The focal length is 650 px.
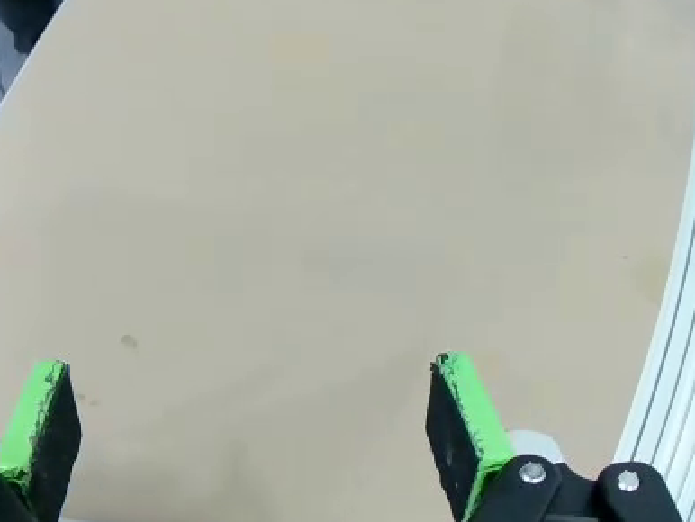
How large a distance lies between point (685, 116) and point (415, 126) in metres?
0.287

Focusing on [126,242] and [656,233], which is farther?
[656,233]

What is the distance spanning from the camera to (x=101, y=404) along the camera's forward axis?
0.459 m

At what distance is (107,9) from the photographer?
0.511m

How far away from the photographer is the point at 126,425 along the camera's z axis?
18.09 inches

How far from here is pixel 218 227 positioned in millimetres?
495

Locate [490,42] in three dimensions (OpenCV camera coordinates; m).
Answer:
(0.133, -0.194, 0.557)

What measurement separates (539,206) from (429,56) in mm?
159

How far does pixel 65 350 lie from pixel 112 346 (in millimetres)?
37

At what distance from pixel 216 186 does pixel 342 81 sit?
5.43 inches

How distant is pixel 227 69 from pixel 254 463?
1.037 feet

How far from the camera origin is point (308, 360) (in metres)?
0.488

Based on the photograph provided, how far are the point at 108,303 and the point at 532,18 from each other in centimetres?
45.2

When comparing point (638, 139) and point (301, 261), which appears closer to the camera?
point (301, 261)

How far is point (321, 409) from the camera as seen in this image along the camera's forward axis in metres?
0.483

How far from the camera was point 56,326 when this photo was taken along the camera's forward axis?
18.24 inches

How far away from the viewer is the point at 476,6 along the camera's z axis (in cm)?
56.2

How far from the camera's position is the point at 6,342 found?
454mm

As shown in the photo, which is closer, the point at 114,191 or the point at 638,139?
the point at 114,191

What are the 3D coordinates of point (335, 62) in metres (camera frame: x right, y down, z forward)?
(-0.008, -0.167, 0.532)

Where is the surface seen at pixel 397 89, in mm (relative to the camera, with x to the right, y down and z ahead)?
(43, -144, 535)
